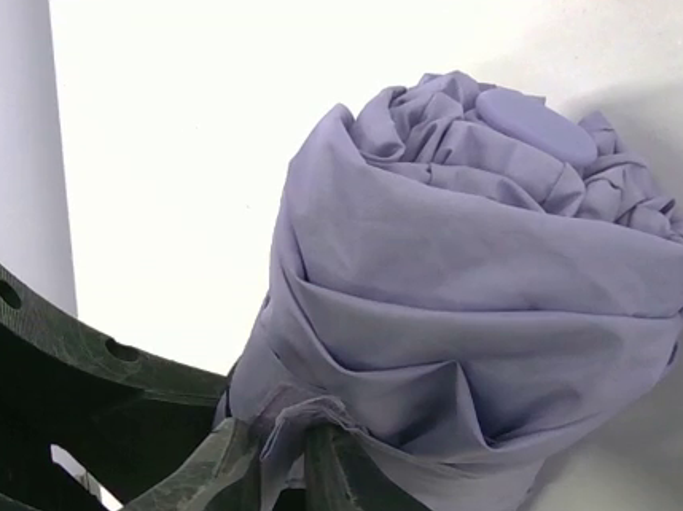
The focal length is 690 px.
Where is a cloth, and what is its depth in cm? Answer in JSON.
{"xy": [491, 269], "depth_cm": 11.4}
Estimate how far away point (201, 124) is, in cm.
33.8
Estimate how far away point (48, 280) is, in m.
0.699
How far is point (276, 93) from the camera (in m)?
0.264
